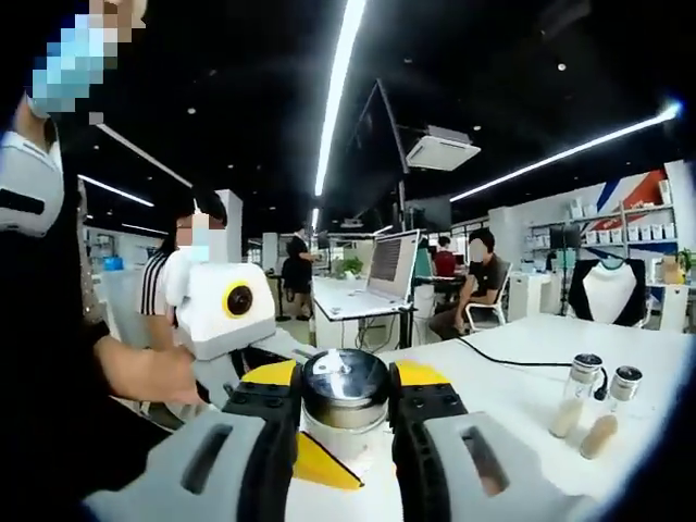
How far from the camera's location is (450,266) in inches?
156.34

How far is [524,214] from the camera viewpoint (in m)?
4.453

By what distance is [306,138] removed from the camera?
3.178 metres

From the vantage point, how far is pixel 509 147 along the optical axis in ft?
9.038

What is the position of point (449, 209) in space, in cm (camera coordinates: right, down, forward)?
(97.9, -47.4, 194.1)

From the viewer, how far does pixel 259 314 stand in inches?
6.47

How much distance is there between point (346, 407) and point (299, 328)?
3551 mm

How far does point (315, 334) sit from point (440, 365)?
183.3 cm

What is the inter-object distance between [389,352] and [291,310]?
4.019 m

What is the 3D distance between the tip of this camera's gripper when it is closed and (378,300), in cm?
69.0

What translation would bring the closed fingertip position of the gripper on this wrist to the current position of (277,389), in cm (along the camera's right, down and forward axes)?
(-3.7, -0.5, -5.2)

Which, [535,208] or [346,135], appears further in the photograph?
[535,208]

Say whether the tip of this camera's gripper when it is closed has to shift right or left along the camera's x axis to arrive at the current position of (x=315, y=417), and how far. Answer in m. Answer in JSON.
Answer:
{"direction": "left", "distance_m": 0.025}

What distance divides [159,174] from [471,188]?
6.472 m

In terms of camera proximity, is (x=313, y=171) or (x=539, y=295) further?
(x=313, y=171)

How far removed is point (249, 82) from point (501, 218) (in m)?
6.415

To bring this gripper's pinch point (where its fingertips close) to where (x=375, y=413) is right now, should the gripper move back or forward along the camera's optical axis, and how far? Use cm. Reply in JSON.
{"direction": "back", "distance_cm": 3.8}

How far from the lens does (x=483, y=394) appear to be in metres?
0.336

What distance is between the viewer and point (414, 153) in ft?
9.711

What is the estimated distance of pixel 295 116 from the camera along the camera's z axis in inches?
101.90

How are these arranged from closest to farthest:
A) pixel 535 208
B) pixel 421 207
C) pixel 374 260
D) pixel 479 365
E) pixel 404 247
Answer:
pixel 479 365 < pixel 404 247 < pixel 374 260 < pixel 421 207 < pixel 535 208

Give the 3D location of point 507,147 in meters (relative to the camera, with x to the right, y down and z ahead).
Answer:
(2.726, -1.892, 2.771)

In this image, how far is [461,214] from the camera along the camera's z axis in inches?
220.97

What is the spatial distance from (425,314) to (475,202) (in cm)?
495.6

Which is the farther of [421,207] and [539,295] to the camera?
[539,295]

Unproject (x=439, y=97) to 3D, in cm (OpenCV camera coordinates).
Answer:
(115.4, -197.3, 207.9)

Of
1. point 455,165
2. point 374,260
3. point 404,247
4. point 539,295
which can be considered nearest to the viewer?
point 404,247
